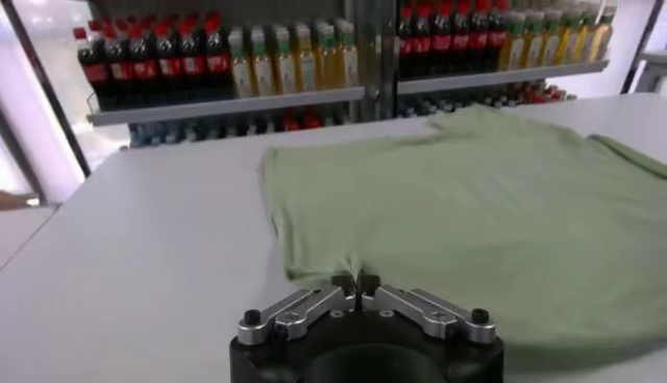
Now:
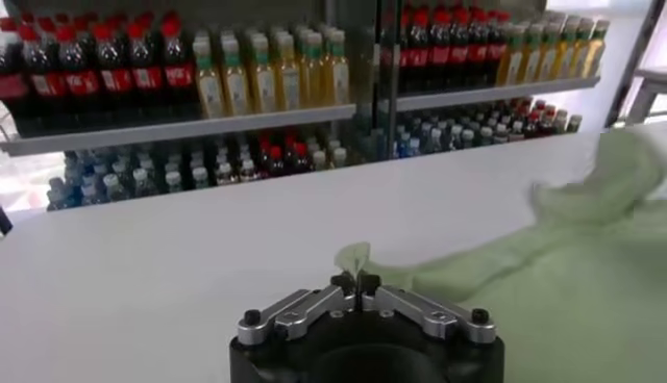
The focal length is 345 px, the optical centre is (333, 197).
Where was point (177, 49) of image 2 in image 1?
[216, 41]
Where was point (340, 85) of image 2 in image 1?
[350, 70]
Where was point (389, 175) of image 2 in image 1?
[360, 131]
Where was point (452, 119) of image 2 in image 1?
[460, 102]
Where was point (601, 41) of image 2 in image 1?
[608, 25]
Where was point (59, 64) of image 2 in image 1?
[130, 54]
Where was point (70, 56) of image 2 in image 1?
[137, 49]
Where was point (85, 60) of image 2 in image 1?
[148, 52]
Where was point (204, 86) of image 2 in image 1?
[237, 71]
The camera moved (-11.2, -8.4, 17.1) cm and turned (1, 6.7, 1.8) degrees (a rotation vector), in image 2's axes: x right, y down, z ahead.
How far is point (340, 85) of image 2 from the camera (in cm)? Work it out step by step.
In image 1: (350, 70)
Lens distortion: small
Without the rotation = (350, 70) rotated by (-1, -6.7, -1.8) degrees = (306, 77)
Disparity in x = 306 - 340 = -34 px
Pixels from centre = 306 - 333 = -27 px
Depth = (focal length * move right - pixels from centre * move ahead) / disparity = (345 * (-11.2) - (-27) * 17.1) / (-34) = (-3864 - (-461.7)) / (-34) = -3402.3 / (-34) = 100.1 cm
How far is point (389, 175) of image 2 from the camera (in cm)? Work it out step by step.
In image 1: (360, 131)
Lens distortion: small
Without the rotation = (360, 131) rotated by (-1, -6.7, -1.8) degrees = (318, 137)
Disparity in x = 318 - 389 = -71 px
Pixels from centre = 318 - 333 = -15 px
Depth = (focal length * move right - pixels from centre * move ahead) / disparity = (345 * (-11.2) - (-15) * 17.1) / (-71) = (-3864 - (-256.5)) / (-71) = -3607.5 / (-71) = 50.8 cm
